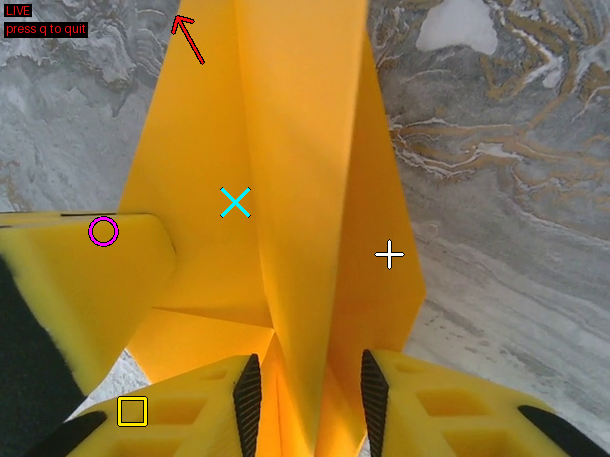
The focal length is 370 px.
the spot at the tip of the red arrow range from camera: 10 centimeters
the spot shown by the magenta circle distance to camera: 8 centimeters
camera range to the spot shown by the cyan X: 10 centimeters
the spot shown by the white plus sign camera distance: 11 centimeters
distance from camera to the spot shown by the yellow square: 6 centimeters
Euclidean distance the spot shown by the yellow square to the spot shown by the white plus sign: 7 centimeters
